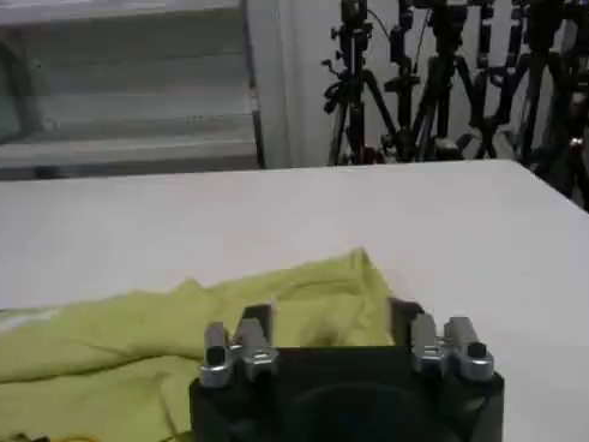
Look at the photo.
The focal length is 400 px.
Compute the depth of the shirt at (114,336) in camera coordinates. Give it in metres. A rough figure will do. 0.29 metres
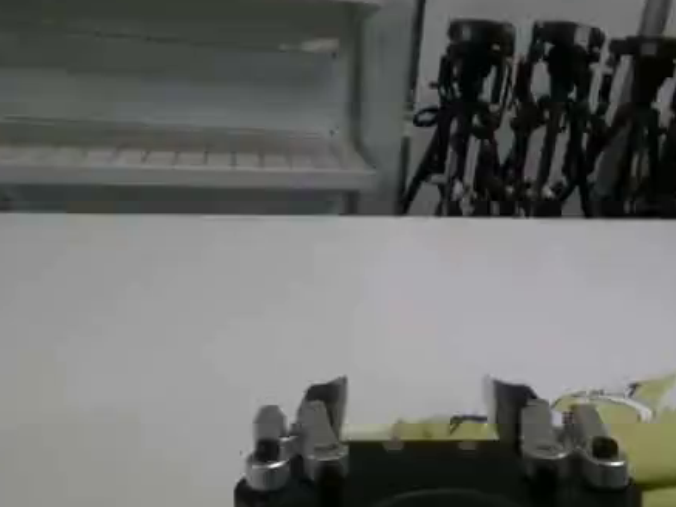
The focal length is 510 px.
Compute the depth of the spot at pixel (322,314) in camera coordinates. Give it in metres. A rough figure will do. 0.41 metres
